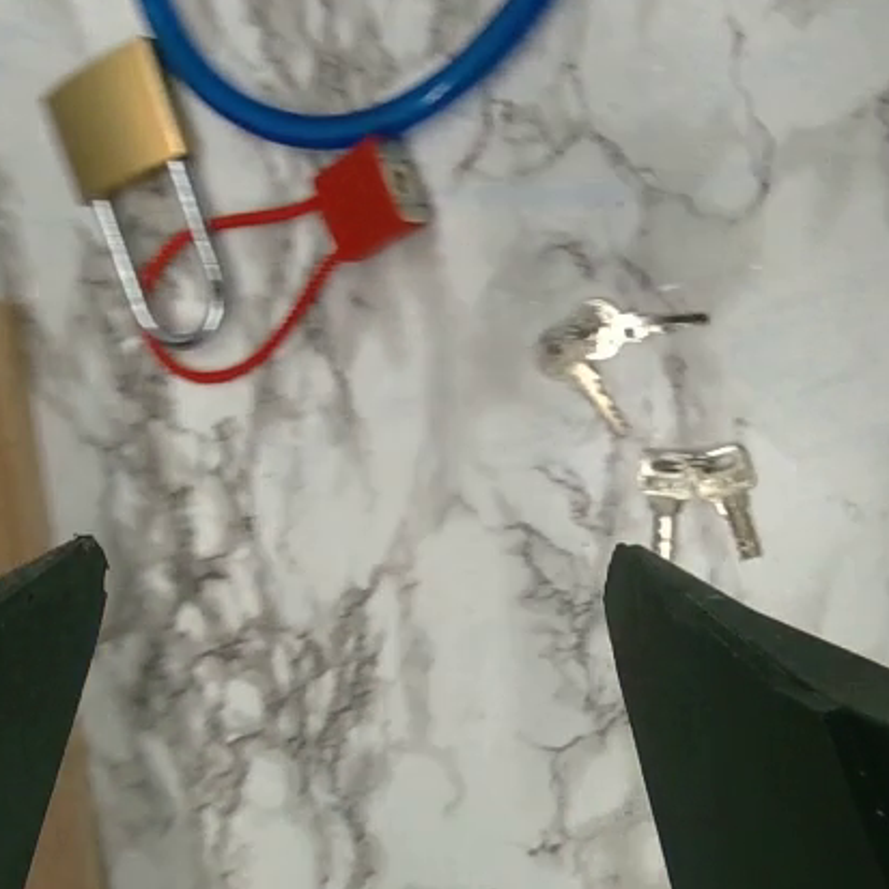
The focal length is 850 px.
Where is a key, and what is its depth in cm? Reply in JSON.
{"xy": [724, 468], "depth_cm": 28.1}
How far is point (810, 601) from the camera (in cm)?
28.3
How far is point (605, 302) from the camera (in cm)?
28.3
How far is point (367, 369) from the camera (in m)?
0.326
